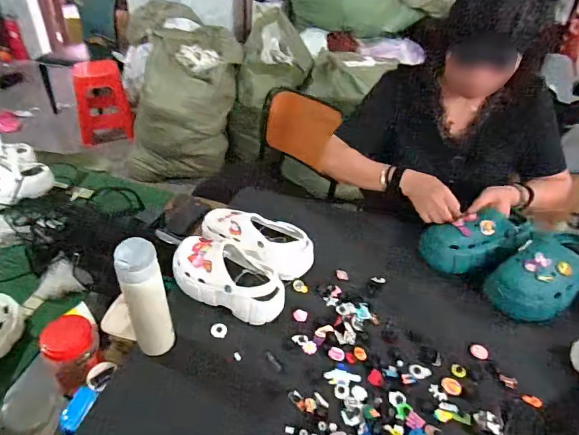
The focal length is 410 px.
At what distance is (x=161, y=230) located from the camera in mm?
1099

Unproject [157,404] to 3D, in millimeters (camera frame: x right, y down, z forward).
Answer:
(-217, 303, 666)

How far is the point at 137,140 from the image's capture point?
2225 mm

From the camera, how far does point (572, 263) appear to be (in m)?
0.821

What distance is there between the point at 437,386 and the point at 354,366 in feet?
0.436

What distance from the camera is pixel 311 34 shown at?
8.580 feet

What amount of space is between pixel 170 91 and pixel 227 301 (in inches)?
65.39

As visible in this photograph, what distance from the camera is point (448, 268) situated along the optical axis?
34.60 inches

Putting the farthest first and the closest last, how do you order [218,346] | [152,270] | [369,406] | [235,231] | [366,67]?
[366,67] → [235,231] → [218,346] → [369,406] → [152,270]

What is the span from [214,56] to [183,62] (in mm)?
179

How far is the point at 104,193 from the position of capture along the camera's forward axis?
1.046m

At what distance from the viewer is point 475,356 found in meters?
0.767

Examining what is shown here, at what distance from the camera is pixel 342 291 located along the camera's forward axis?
85.7cm

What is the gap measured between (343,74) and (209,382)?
1.732m

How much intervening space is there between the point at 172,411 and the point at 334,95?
1.705m

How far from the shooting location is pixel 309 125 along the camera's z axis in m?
1.655

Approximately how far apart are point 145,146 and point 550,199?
1.895 metres

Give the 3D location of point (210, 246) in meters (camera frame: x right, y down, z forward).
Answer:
(-0.158, 0.055, 0.799)

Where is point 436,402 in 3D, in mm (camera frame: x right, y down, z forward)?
(228, 291, 691)

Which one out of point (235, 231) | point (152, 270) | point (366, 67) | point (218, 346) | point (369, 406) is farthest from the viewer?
point (366, 67)

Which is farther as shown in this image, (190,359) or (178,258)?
(178,258)

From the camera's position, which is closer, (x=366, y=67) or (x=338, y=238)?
(x=338, y=238)

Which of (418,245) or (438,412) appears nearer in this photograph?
(438,412)
